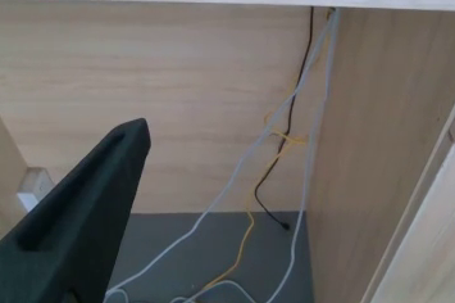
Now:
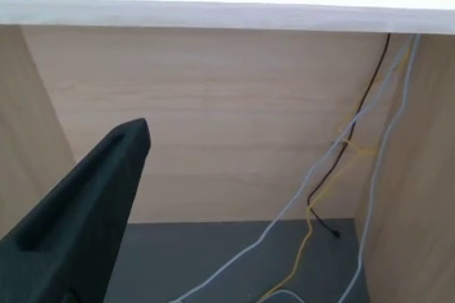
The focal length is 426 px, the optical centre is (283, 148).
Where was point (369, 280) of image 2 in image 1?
[314, 272]
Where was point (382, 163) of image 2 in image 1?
[318, 154]
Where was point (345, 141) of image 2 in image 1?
[277, 134]
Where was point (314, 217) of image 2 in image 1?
[262, 210]
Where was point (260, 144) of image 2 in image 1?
[198, 134]
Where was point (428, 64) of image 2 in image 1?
[343, 53]
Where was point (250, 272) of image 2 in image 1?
[194, 262]
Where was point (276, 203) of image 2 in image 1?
[223, 194]
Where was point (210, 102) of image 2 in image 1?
[141, 91]
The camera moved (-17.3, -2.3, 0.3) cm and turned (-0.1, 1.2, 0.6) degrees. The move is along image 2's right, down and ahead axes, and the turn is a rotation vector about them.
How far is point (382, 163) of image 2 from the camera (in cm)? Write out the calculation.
In image 1: (318, 154)
Lens distortion: small
Corrected for the turn = (318, 154) rotated by (0.1, -1.2, -0.6) degrees = (309, 153)
Disparity in x = 309 - 382 = -73 px
Pixels from centre = 309 - 283 = 26 px
Depth = (focal length · move right - pixels from centre · move ahead) / disparity = (426 · (-17.3) - 26 · 0.3) / (-73) = (-7369.8 - 7.8) / (-73) = -7377.6 / (-73) = 101.1 cm
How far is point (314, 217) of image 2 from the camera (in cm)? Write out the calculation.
In image 1: (262, 210)
Lens distortion: small
Corrected for the turn = (262, 210) rotated by (0.1, -1.2, -0.6) degrees = (254, 210)
Disparity in x = 254 - 314 = -60 px
Pixels from centre = 254 - 283 = -29 px
Depth = (focal length · move right - pixels from centre · move ahead) / disparity = (426 · (-17.3) - (-29) · 0.3) / (-60) = (-7369.8 - (-8.7)) / (-60) = -7361.1 / (-60) = 122.7 cm
